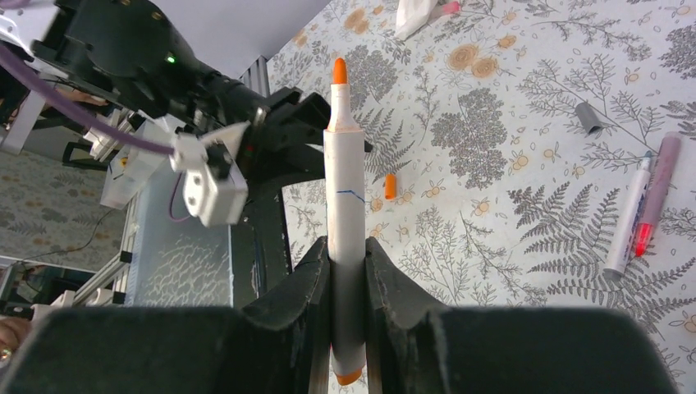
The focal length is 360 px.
The range from the camera to the spot at pixel x=620, y=219 is 284 mm.
Between the spot at pixel x=535, y=98 and the spot at pixel x=235, y=128, the one closer to the camera is the spot at pixel x=235, y=128.
Comparing the spot at pixel x=378, y=40 with the spot at pixel x=569, y=256, the nearer to the camera is the spot at pixel x=569, y=256.
Relative to the camera, the spot at pixel x=299, y=56 sits at a depth of 723 mm.
